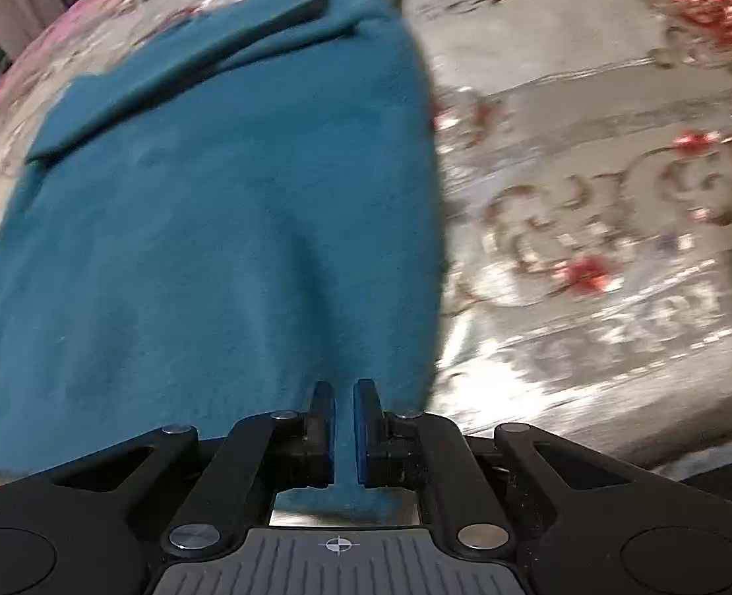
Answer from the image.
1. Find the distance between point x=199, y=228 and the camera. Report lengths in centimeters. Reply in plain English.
In camera coordinates, point x=199, y=228 has a depth of 27.7 cm.
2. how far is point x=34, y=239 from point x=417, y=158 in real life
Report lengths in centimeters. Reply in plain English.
From point x=417, y=158 to point x=34, y=239 it is 33.3 cm.
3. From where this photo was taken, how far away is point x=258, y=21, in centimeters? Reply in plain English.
In this image, the depth of point x=258, y=21 is roughly 35.5 cm.
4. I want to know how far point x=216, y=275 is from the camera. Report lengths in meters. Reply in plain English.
The range from the camera to point x=216, y=275 is 0.254 m.
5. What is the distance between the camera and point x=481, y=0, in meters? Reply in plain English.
Point x=481, y=0 has a depth from the camera of 0.324 m.
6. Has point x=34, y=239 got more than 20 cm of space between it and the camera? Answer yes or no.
yes
